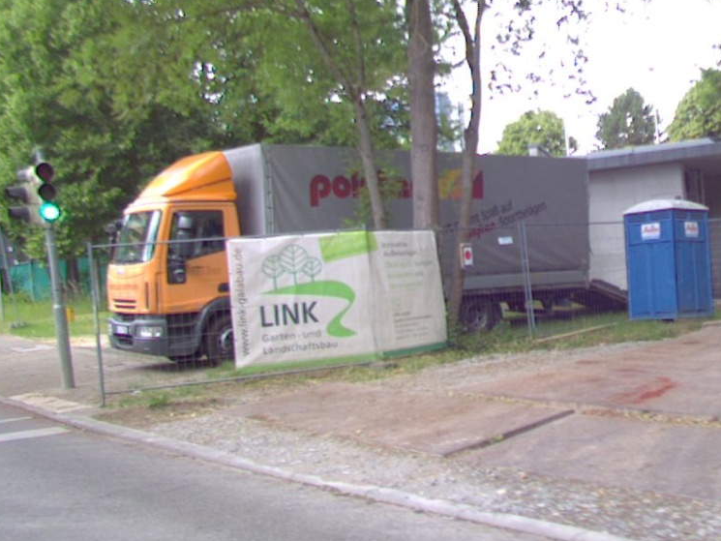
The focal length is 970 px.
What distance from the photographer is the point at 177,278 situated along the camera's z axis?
56.4 feet

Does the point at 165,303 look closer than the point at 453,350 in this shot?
No

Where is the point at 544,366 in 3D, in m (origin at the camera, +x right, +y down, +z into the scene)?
(2.16, 1.10, 11.15)

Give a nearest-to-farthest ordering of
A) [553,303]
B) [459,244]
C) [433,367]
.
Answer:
[433,367] < [459,244] < [553,303]

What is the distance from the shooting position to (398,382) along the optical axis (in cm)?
1116

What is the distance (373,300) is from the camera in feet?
43.8

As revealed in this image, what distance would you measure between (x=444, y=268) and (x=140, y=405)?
4.94 m

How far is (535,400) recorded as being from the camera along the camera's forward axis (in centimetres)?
910

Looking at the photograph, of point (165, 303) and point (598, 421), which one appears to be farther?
point (165, 303)

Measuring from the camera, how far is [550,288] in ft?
62.9

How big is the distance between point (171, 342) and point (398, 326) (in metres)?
3.92

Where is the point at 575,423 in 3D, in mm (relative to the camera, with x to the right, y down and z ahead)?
(1828, 1270, 8039)

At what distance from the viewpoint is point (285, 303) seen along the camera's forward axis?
13.1 meters

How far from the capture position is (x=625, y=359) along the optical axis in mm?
11084

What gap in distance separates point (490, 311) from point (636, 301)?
4018 mm

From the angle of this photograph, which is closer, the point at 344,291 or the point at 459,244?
the point at 344,291

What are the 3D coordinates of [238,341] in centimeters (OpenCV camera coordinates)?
(-152, 90, 1303)

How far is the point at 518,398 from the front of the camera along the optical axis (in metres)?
9.34

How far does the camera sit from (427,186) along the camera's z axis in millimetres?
14614

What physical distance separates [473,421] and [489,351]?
5.79 m

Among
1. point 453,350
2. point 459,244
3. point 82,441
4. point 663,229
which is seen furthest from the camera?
point 663,229

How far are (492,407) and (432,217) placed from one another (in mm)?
5839

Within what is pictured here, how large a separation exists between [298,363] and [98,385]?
10.8 feet
